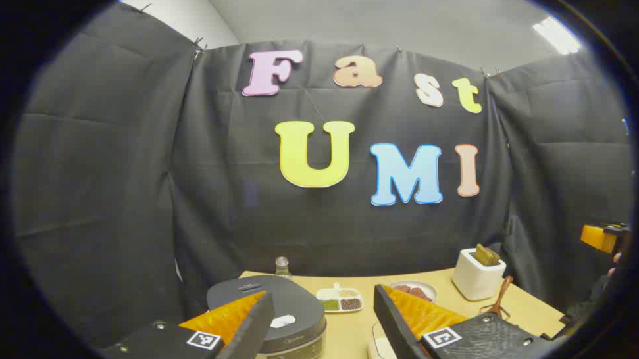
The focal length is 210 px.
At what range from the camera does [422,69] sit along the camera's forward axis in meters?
0.959

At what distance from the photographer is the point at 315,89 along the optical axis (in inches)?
36.97

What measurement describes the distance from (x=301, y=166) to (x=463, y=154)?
853mm

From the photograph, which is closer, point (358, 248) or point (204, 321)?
point (204, 321)

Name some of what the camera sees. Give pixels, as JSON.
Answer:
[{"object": "cooker", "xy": [276, 323]}]

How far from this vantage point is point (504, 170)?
0.868m

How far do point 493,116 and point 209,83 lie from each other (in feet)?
5.550

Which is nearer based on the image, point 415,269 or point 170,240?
point 170,240

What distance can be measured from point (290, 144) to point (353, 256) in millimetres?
638

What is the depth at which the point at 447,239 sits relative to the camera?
0.906 meters

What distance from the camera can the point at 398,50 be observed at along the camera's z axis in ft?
3.165

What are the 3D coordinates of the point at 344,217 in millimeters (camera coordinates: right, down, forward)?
(110, 192, 904)

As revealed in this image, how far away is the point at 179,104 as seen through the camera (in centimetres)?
87.0

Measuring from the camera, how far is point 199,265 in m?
0.824

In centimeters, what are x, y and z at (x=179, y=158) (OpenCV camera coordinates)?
(-68.1, -12.4, 85.3)

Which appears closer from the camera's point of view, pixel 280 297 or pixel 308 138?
pixel 280 297

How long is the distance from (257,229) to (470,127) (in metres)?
1.294

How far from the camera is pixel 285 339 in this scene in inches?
9.53
